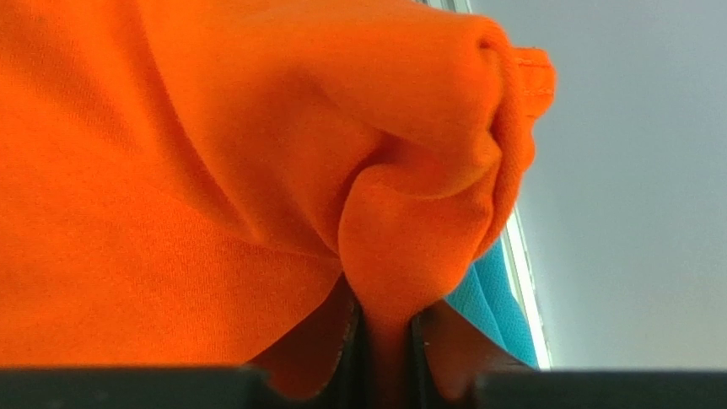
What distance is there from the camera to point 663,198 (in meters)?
0.284

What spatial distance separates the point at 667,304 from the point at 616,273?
36mm

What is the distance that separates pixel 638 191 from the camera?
0.977 feet

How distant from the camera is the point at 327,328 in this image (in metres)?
0.095

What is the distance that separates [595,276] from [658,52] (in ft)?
0.484

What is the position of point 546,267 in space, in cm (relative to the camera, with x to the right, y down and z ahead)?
(13.2, 4.5, 38.5)

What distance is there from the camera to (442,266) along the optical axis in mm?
104

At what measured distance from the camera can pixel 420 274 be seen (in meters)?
0.104

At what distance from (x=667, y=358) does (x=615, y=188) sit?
10.4 centimetres

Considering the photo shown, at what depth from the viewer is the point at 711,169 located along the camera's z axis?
0.254 metres

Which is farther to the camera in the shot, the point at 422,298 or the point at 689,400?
the point at 422,298

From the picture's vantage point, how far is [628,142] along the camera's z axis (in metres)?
0.295

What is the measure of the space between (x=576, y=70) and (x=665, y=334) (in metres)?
0.162

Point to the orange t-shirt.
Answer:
(113, 153)

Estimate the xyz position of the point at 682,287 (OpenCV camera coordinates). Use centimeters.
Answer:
(17.5, 4.6, 28.7)

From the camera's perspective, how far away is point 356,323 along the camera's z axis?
0.324 ft

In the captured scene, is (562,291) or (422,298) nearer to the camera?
(422,298)

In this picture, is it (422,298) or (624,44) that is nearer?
(422,298)
